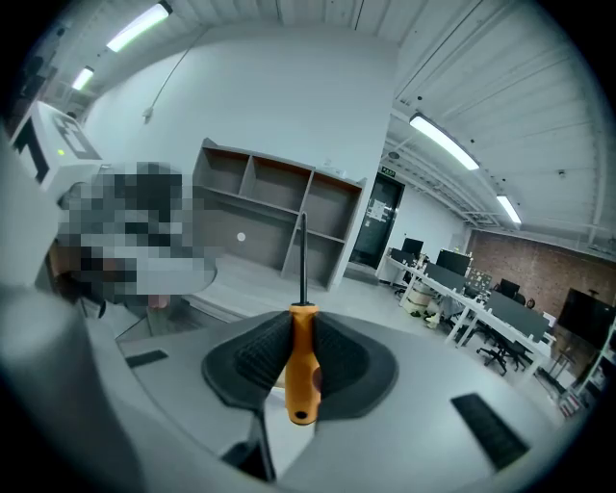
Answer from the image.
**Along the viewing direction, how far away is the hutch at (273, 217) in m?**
0.783 meters

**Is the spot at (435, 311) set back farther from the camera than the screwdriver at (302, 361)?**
yes

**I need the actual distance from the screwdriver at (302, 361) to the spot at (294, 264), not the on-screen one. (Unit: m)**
0.738 meters

